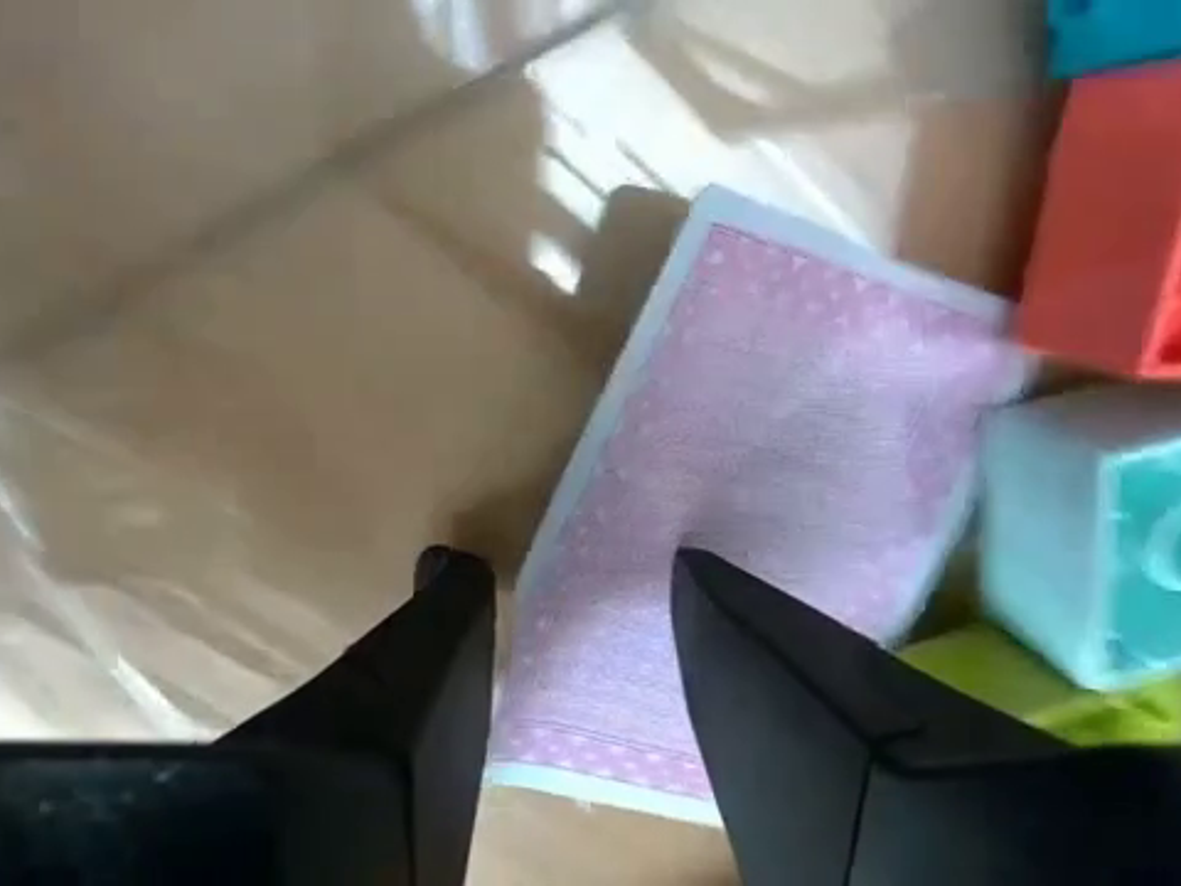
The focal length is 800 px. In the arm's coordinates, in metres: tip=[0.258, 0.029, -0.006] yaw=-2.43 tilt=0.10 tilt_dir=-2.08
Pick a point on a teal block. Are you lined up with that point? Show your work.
Teal block: pixel (1150, 554)
Spot straight below the gripper: (589, 584)
Gap right in the image ~ 0.069 m
Gap up in the image ~ 0.009 m
Image right, in the arm's axes = (cos(yaw), sin(yaw)) = (cos(-2.43), sin(-2.43)) = (-0.757, -0.653)
Image up, in the arm's axes = (-sin(yaw), cos(yaw)) = (0.653, -0.757)
Move = gap right * image right + gap up * image up = 0.069 * (-0.757, -0.653) + 0.009 * (0.653, -0.757) = (-0.046, -0.052) m
Goal = tip + move = (0.258, 0.029) + (-0.046, -0.052) = (0.212, -0.023) m
Length of the move = sqrt((-0.046)**2 + (-0.052)**2) = 0.069 m
Lined up (within 0.02 m)? 0.069 >= 0.02, so no
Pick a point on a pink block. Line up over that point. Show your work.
Pink block: pixel (771, 466)
Spot straight below the gripper: (589, 584)
Gap right in the image ~ 0.025 m
Gap up in the image ~ 0.017 m
Image right, in the arm's axes = (cos(yaw), sin(yaw)) = (cos(-2.43), sin(-2.43)) = (-0.757, -0.653)
Image up, in the arm's axes = (-sin(yaw), cos(yaw)) = (0.653, -0.757)
Move = gap right * image right + gap up * image up = 0.025 * (-0.757, -0.653) + 0.017 * (0.653, -0.757) = (-0.008, -0.029) m
Goal = tip + move = (0.258, 0.029) + (-0.008, -0.029) = (0.250, 0.000) m
Length of the move = sqrt((-0.008)**2 + (-0.029)**2) = 0.030 m
Lined up before moving (within 0.02 m)? 0.030 >= 0.02, so no
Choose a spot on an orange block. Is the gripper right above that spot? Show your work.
Orange block: pixel (1177, 222)
Spot straight below the gripper: (589, 584)
Gap right in the image ~ 0.056 m
Gap up in the image ~ 0.050 m
Image right, in the arm's axes = (cos(yaw), sin(yaw)) = (cos(-2.43), sin(-2.43)) = (-0.757, -0.653)
Image up, in the arm's axes = (-sin(yaw), cos(yaw)) = (0.653, -0.757)
Move = gap right * image right + gap up * image up = 0.056 * (-0.757, -0.653) + 0.050 * (0.653, -0.757) = (-0.010, -0.074) m
Goal = tip + move = (0.258, 0.029) + (-0.010, -0.074) = (0.248, -0.045) m
Length of the move = sqrt((-0.010)**2 + (-0.074)**2) = 0.075 m
Lined up (within 0.02 m)? 0.075 >= 0.02, so no
